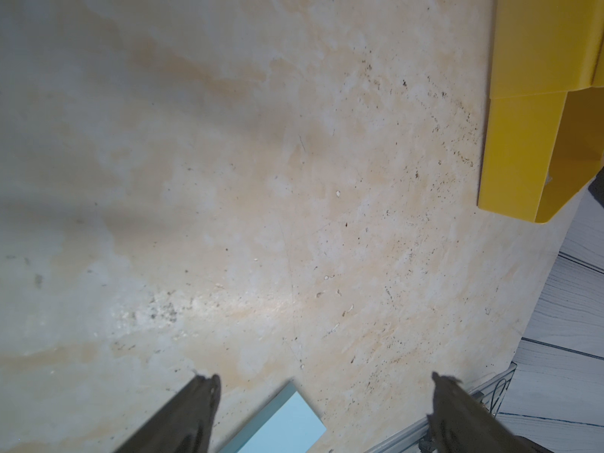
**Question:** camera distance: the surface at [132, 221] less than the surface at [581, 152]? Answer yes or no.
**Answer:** yes

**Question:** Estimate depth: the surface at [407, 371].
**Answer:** From the lens, the surface at [407, 371] is about 32.2cm away.

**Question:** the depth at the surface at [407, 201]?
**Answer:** From the lens, the surface at [407, 201] is about 23.0cm away.

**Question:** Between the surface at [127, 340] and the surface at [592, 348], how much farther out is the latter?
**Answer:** The front-to-back separation from the surface at [127, 340] back to the surface at [592, 348] is 39.2cm.

